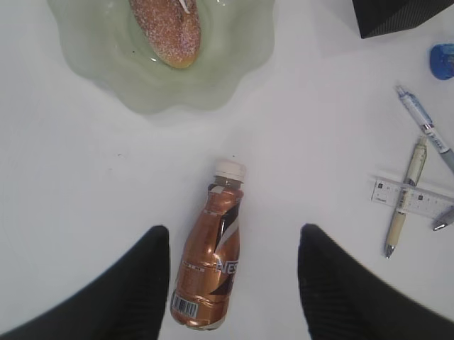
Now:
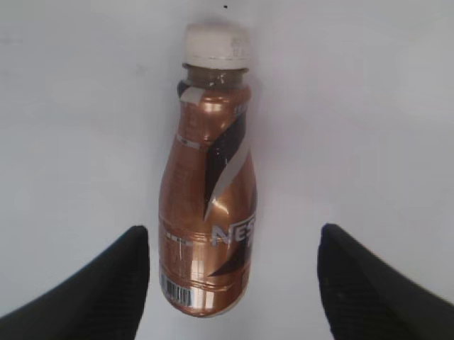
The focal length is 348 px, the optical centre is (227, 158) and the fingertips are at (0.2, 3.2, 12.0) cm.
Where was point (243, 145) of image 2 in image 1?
[236, 221]
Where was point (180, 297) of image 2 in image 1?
[188, 310]
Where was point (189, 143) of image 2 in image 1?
[211, 213]
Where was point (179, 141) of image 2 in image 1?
[205, 212]
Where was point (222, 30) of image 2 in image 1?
[235, 163]
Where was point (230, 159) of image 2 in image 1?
[230, 224]
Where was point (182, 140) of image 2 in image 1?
[207, 212]
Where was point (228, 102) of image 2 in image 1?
[234, 194]
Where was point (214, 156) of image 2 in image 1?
[223, 221]
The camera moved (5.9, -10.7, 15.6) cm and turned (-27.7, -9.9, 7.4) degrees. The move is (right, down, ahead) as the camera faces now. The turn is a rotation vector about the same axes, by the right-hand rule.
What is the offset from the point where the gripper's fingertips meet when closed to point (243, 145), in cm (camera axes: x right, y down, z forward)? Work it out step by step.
In image 1: (236, 221)
Lens distortion: small
With the camera's turn undone = (236, 221) rotated by (27.7, 9.9, -7.4) degrees = (297, 42)
Shift in y = 42 - 145 = -103 px
Pixels from centre = 42 - 158 = -116 px
Depth = (focal length * move down - pixels from centre * move ahead) / shift = (348 * (-10.7) - (-116) * 15.6) / (-103) = (-3723.6 - (-1809.6)) / (-103) = -1914 / (-103) = 18.6 cm
Right of the camera = (x - centre x) * depth / focal length = (243 - 227) * 18.6 / 348 = 0.9 cm
Down from the camera = (y - centre y) * depth / focal length = (145 - 158) * 18.6 / 348 = -0.7 cm
From the fingertips = (right, down, depth) - fingertips = (0.9, -0.7, 18.6) - (0.2, 3.2, 12.0) = (0.7, -3.9, 6.6) cm
Between the fingers? no
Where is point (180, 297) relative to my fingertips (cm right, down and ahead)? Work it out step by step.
In image 1: (188, 310)
Lens distortion: small
With the camera's turn undone = (188, 310) rotated by (27.7, 9.9, -7.4) degrees = (258, 133)
Shift in y = 133 - 297 = -164 px
Pixels from centre = 133 - 158 = -25 px
Depth = (focal length * move down - pixels from centre * move ahead) / shift = (348 * (-10.7) - (-25) * 15.6) / (-164) = (-3723.6 - (-390)) / (-164) = -3333.6 / (-164) = 20.3 cm
Right of the camera = (x - centre x) * depth / focal length = (180 - 227) * 20.3 / 348 = -2.7 cm
Down from the camera = (y - centre y) * depth / focal length = (297 - 158) * 20.3 / 348 = 8.1 cm
From the fingertips = (right, down, depth) - fingertips = (-2.7, 8.1, 20.3) - (0.2, 3.2, 12.0) = (-2.9, 4.9, 8.3) cm
Between the fingers? no
